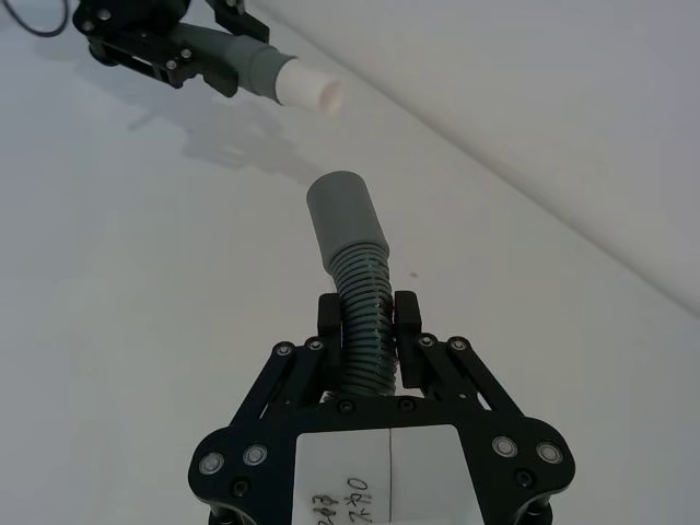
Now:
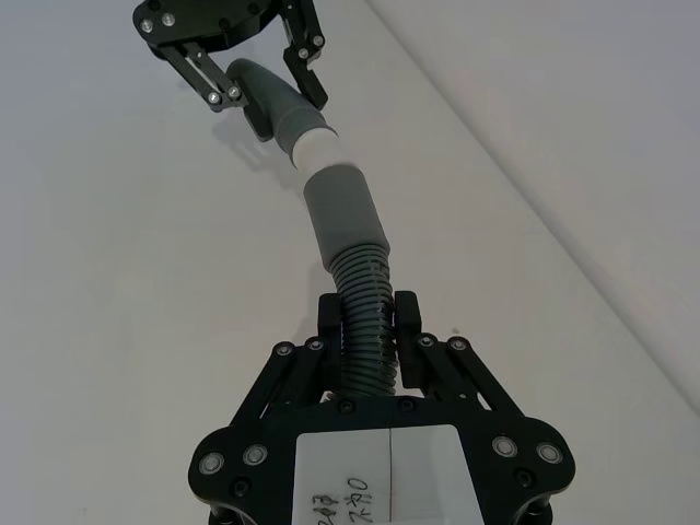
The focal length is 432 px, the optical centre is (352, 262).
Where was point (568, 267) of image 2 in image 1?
[496, 197]
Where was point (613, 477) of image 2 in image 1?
[579, 369]
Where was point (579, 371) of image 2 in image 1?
[526, 284]
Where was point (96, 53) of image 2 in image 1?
out of view
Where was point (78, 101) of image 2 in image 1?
out of view
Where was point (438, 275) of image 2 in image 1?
hidden
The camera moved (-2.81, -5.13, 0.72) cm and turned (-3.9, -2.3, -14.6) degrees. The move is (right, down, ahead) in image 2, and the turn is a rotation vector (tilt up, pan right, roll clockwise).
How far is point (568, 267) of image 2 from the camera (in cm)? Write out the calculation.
Same point in image 1: (496, 197)
Lens distortion: small
With the camera's turn undone = (496, 197) rotated by (3.9, 2.3, 14.6) degrees = (533, 208)
Parallax in y = 208 - 267 = -59 px
Pixels from centre = 208 - 262 = -54 px
Depth = (focal length · move down - pixels from centre · move ahead) / parallax = (432 · (-5.13) - (-54) · 0.72) / (-59) = (-2216.16 - (-38.88)) / (-59) = -2177.28 / (-59) = 36.9 cm
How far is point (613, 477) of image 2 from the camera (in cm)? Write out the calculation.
Same point in image 1: (579, 369)
Lens distortion: small
With the camera's turn undone = (579, 369) rotated by (3.9, 2.3, 14.6) degrees = (566, 396)
Parallax in y = 396 - 477 = -81 px
Pixels from centre = 396 - 262 = 134 px
Depth = (focal length · move down - pixels from centre · move ahead) / parallax = (432 · (-5.13) - 134 · 0.72) / (-81) = (-2216.16 - 96.48) / (-81) = -2312.64 / (-81) = 28.6 cm
